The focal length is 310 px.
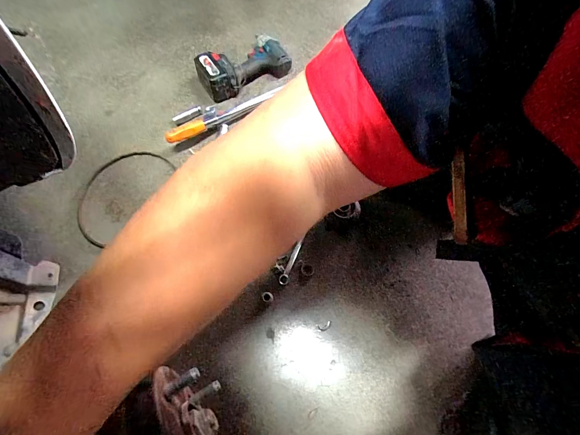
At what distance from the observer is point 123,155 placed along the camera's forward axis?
2.554ft

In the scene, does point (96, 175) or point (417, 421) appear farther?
point (96, 175)

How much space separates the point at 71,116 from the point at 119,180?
8.27 inches

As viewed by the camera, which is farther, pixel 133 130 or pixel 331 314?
pixel 133 130

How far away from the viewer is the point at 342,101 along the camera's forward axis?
177mm

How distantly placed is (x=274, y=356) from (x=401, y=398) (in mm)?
260

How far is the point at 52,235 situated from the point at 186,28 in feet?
2.297

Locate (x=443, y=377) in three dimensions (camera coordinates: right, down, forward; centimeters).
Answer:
(30.5, 31.8, 60.8)

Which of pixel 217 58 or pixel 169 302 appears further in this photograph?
pixel 217 58

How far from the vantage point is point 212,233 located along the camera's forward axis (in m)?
0.167

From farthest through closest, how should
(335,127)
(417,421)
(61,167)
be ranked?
1. (417,421)
2. (61,167)
3. (335,127)

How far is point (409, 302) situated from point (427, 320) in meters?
0.050

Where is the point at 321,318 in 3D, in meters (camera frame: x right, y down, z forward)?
(0.067, 0.216, 0.653)

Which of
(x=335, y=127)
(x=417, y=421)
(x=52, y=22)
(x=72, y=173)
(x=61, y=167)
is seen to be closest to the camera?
(x=335, y=127)

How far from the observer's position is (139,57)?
85.3 cm

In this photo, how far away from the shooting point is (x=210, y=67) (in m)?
0.770

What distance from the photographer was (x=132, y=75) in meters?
0.842

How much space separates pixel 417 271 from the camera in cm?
68.4

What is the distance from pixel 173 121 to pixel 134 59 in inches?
9.31

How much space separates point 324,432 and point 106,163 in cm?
77.9

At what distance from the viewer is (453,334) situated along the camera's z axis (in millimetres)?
637

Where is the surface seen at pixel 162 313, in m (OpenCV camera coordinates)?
(-0.067, 0.051, 0.161)

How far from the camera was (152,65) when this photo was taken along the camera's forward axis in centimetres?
86.1
